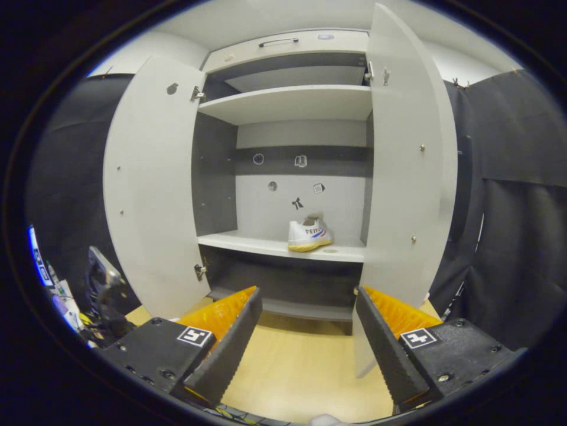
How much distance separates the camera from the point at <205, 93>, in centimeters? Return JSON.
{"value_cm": 42.5}
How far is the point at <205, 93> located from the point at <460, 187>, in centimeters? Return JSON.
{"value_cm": 117.0}
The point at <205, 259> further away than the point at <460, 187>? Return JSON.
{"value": false}
